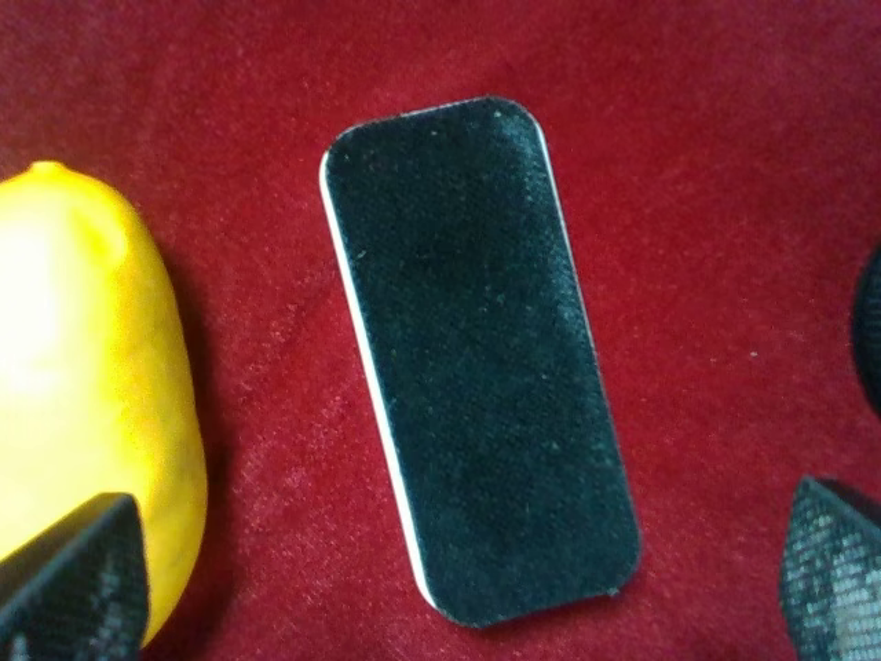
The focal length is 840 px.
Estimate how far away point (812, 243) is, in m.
0.242
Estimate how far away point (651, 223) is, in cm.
23.8
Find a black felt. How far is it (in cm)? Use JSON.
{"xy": [442, 196], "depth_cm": 20.4}
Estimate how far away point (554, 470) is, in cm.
20.5
